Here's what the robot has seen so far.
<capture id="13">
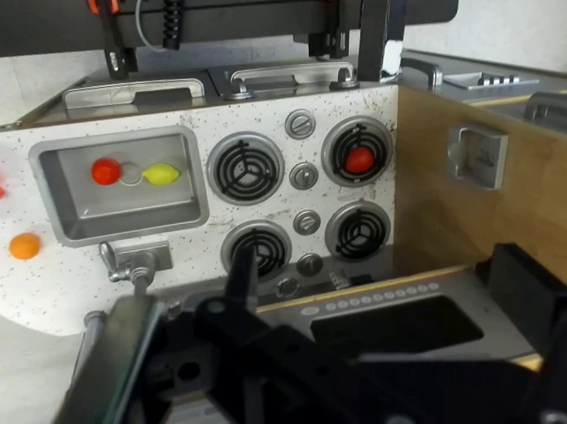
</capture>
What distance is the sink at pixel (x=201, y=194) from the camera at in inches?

29.1 inches.

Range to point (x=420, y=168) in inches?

27.6 inches.

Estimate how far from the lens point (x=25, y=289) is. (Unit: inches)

29.6 inches.

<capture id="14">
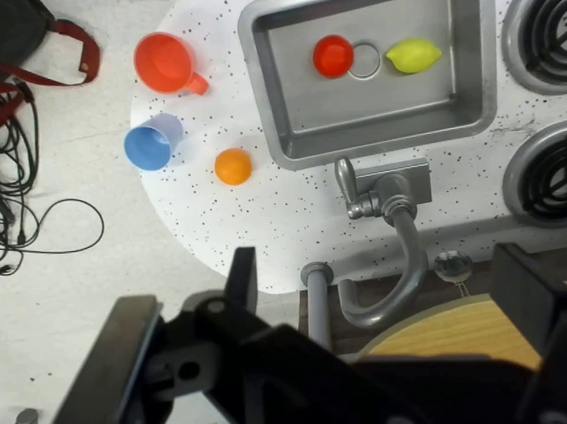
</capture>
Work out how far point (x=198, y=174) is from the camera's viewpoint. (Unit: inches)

20.5 inches.

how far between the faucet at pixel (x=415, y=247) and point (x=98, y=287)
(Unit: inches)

46.5 inches.

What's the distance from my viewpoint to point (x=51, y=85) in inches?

40.1 inches.

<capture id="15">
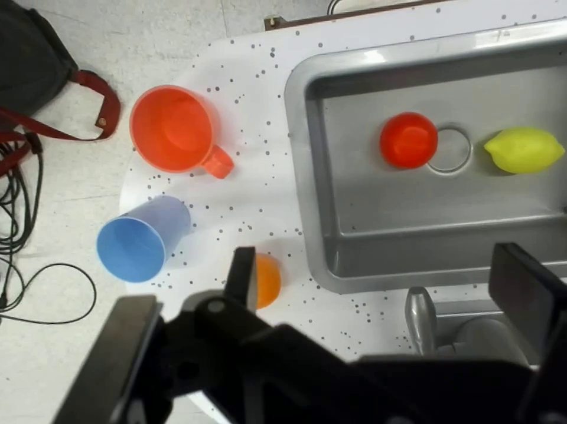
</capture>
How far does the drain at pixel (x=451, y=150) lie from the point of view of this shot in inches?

14.1 inches.

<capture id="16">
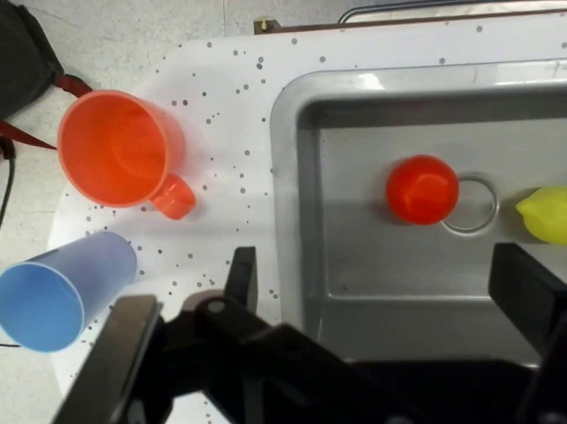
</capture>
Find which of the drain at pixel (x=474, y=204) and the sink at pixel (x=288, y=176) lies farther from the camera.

The drain.

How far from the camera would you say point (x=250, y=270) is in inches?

5.3 inches.

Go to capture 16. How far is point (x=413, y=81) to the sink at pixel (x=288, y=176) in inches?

3.3 inches.

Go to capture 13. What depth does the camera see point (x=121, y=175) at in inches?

30.1 inches.

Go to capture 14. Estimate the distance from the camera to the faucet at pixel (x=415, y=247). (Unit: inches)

14.6 inches.

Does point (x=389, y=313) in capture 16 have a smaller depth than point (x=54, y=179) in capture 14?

Yep.

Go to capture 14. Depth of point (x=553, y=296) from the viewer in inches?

4.8 inches.

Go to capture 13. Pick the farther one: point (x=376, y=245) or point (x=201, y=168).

Point (x=376, y=245).

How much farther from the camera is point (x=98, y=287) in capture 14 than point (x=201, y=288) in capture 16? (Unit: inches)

41.3 inches.

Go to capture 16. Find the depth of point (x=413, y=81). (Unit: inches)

8.8 inches.

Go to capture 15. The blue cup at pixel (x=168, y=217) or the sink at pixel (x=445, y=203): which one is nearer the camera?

The blue cup.

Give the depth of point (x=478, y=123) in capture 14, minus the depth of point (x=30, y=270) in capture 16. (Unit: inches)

9.0 inches.

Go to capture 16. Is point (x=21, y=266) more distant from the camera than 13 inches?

Nope.

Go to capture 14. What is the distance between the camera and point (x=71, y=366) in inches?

58.3 inches.

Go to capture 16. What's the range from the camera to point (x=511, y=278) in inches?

5.7 inches.

